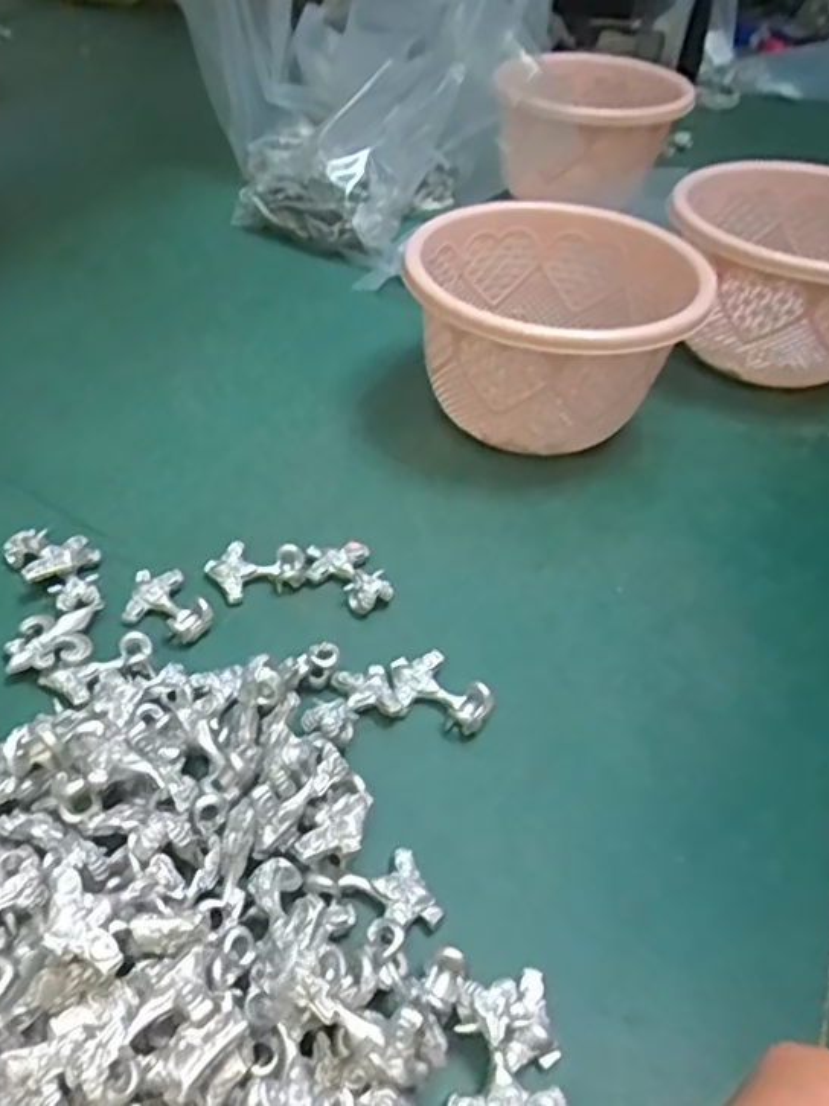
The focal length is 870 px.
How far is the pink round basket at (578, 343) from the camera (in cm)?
45.7
